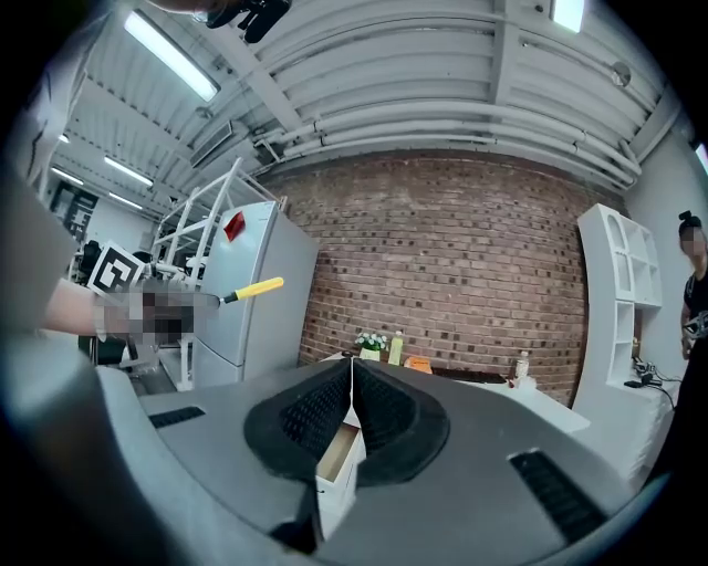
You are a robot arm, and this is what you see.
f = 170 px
Query: Report the depth value at the screwdriver at (253, 289). [cm]
Result: 28.2
Query: What's the depth of the point at (472, 338) in this frame, in cm?
Result: 86.7
Query: Please verify whether the lens is less than 240cm from the point at (335, 337).
Result: Yes.
Query: Is distance camera to the point at (397, 201) smaller than 50cm?
Result: No.
Query: Which object has the greater depth, the point at (462, 289) or the point at (363, 251)?
Result: point at (363, 251)
